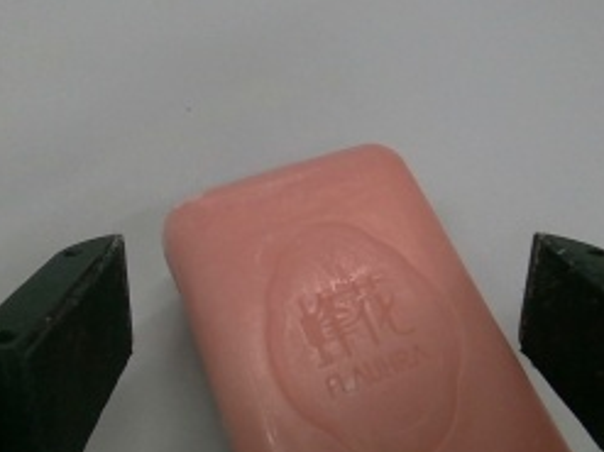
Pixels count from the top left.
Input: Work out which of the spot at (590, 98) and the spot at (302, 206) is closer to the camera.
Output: spot at (302, 206)
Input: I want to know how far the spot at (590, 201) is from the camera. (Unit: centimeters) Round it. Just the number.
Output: 14
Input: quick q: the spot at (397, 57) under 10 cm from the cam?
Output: no
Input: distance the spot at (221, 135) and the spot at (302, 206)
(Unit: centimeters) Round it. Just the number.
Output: 5
